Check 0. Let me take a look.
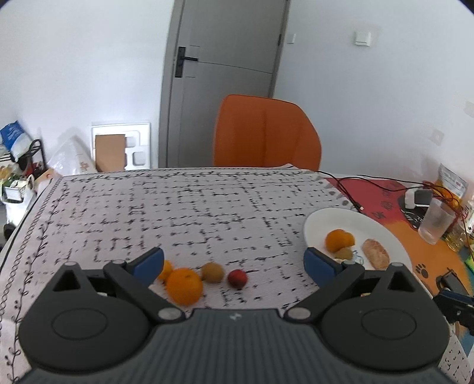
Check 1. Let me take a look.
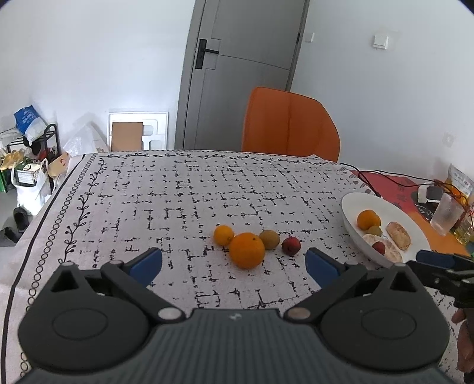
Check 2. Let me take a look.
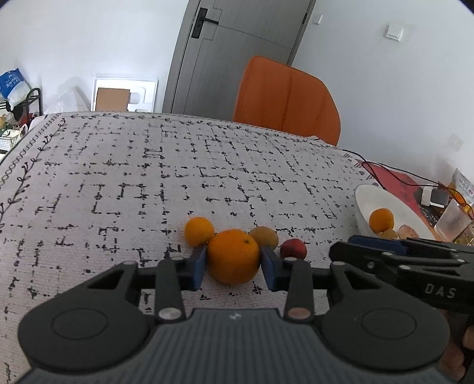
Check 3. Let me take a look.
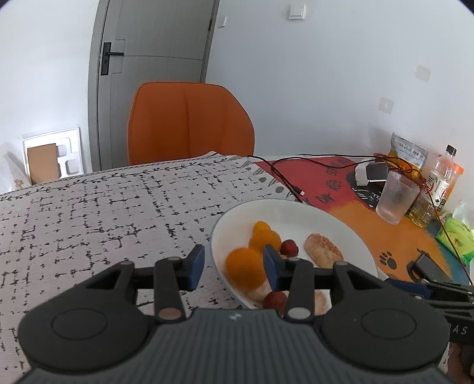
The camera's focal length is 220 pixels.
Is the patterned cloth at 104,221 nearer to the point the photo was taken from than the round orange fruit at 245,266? no
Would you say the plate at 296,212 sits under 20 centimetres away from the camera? no
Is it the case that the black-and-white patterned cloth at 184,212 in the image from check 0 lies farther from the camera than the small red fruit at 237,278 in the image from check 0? yes
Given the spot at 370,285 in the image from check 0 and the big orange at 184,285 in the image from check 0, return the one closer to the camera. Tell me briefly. The spot at 370,285 in the image from check 0 is closer to the camera.
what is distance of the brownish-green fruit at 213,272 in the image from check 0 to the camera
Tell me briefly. The depth is 24.8 centimetres.
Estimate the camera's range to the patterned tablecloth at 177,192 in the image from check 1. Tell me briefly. It's about 35.2 centimetres away.
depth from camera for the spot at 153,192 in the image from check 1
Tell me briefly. The spot at 153,192 in the image from check 1 sits about 33.7 centimetres away.
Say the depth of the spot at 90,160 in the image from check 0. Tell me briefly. 135.9 centimetres, roughly.
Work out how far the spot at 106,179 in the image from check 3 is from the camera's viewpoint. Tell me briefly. Estimated at 35.8 centimetres.
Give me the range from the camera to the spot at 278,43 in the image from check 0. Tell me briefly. That's 144.8 centimetres.
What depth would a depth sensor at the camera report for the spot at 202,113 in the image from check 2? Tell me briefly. Approximately 159.5 centimetres.
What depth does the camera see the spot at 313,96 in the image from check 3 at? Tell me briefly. 86.2 centimetres or so.
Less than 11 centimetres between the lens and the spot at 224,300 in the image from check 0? no
